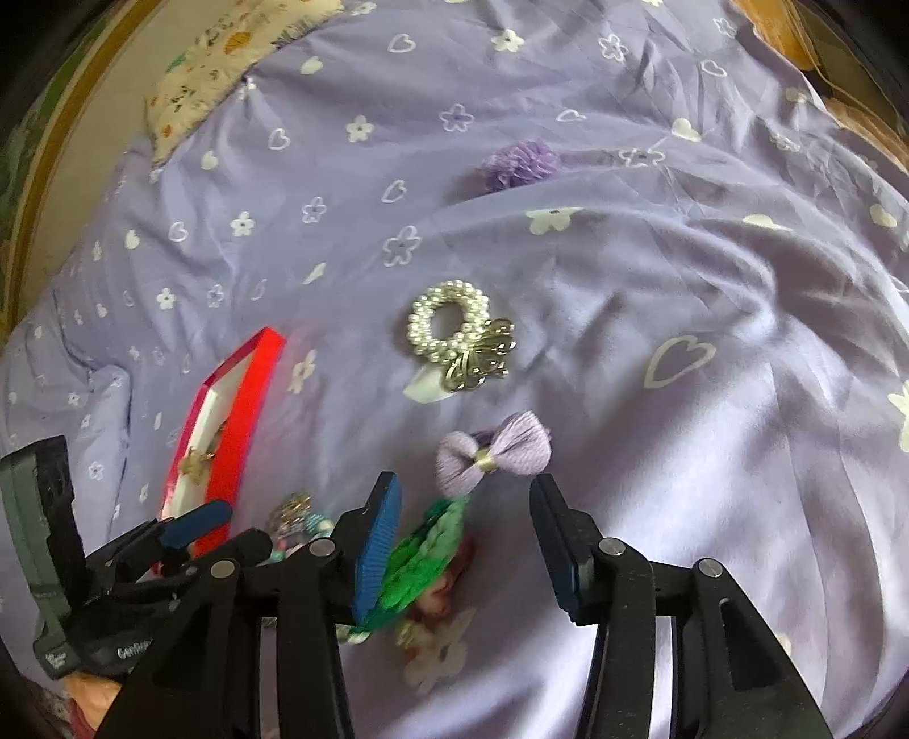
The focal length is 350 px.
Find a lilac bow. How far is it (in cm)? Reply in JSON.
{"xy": [518, 447], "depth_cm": 13.7}
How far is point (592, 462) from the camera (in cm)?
13.1
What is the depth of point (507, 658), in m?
0.089
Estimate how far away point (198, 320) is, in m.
0.498
